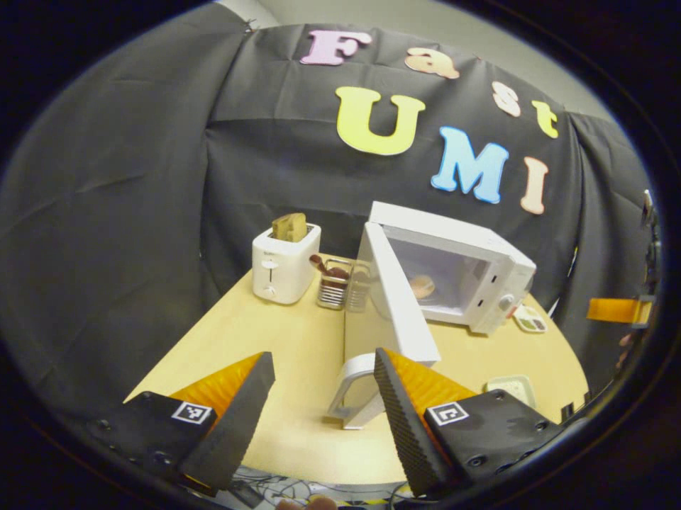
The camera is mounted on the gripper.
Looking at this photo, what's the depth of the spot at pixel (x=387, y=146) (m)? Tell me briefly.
Maybe 0.776 m.

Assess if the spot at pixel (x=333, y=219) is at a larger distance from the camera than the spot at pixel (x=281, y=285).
yes

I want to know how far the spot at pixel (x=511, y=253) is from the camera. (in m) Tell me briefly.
0.452 m or so.

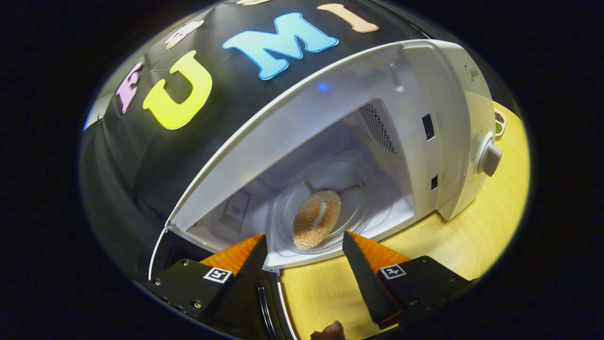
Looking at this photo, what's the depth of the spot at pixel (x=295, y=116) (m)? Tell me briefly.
Maybe 0.079 m.

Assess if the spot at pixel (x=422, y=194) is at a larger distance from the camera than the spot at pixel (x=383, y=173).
no

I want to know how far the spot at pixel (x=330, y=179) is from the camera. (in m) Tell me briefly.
0.317 m or so.

